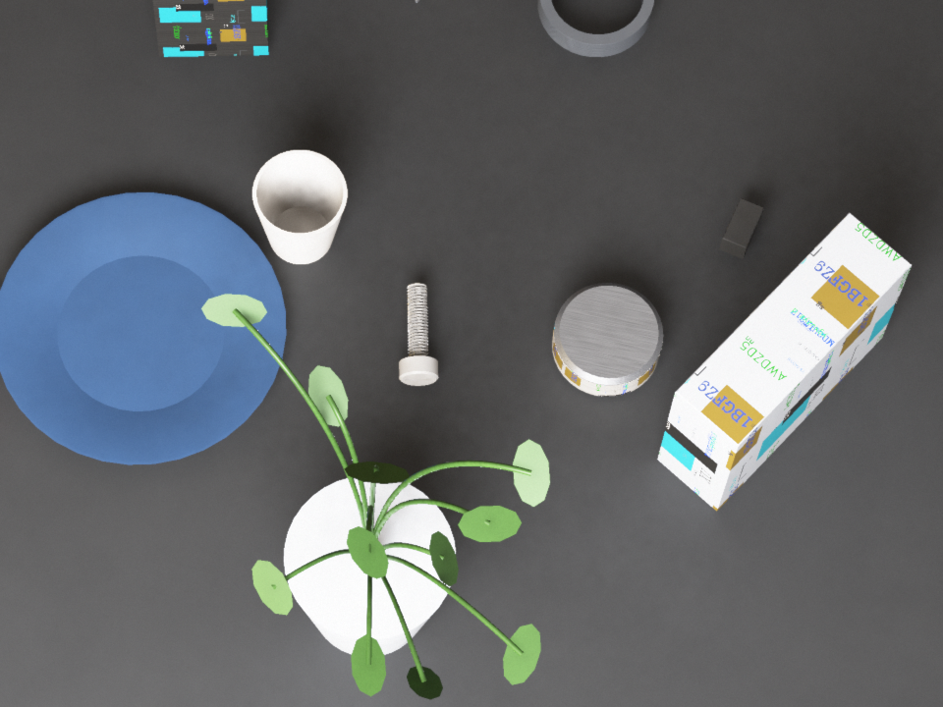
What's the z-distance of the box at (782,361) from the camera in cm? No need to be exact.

Seen from the camera, the box at (782,361) lies at a depth of 258 cm.

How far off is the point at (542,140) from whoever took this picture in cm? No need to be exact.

The camera is separated from the point at (542,140) by 280 cm.

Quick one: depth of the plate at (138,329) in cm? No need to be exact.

The camera's distance to the plate at (138,329) comes out to 273 cm.

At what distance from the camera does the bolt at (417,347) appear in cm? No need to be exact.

From the look of it, the bolt at (417,347) is 271 cm from the camera.

